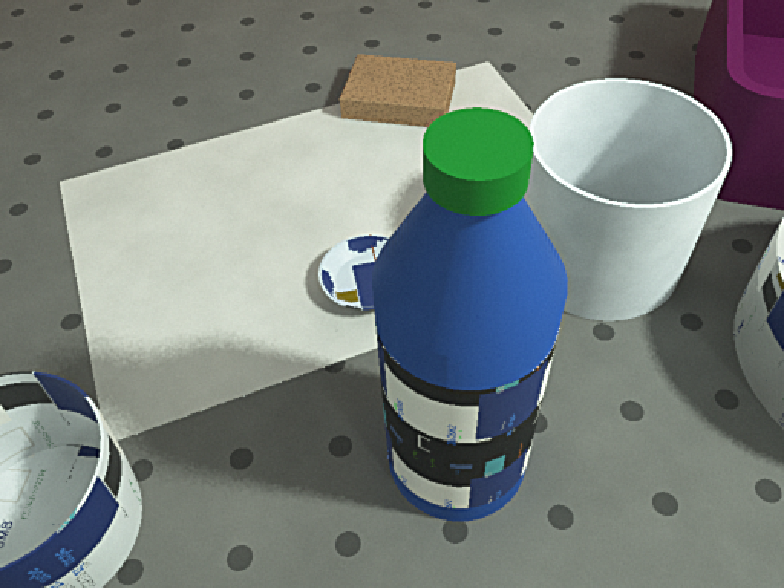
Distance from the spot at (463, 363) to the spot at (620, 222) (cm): 14.3 centimetres
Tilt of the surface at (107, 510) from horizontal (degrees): 87 deg
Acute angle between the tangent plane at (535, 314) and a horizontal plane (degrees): 63 deg
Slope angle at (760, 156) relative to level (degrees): 90 deg
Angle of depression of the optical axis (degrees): 52 deg
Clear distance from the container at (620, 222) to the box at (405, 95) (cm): 9.5 centimetres
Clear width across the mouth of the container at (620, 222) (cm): 8.9 centimetres
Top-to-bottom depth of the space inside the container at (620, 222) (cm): 8.1 centimetres
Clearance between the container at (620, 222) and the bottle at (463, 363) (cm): 6.9 centimetres
